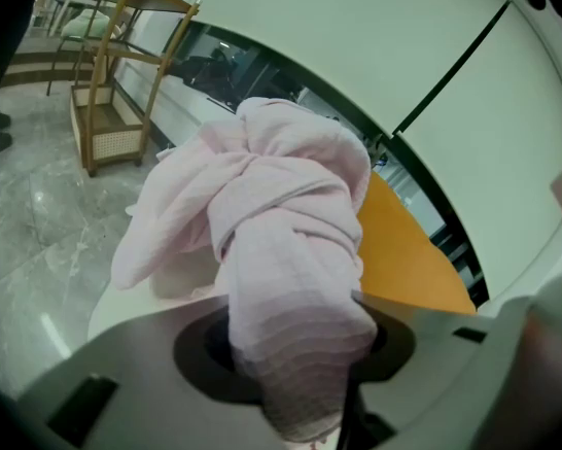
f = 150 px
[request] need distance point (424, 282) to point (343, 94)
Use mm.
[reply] 708
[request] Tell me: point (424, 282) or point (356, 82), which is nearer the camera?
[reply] point (424, 282)
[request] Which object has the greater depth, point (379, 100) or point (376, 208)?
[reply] point (379, 100)
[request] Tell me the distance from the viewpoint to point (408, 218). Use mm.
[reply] 254
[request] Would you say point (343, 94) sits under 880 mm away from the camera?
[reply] yes
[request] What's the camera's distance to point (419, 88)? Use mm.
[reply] 350
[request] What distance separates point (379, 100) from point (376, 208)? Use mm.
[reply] 546
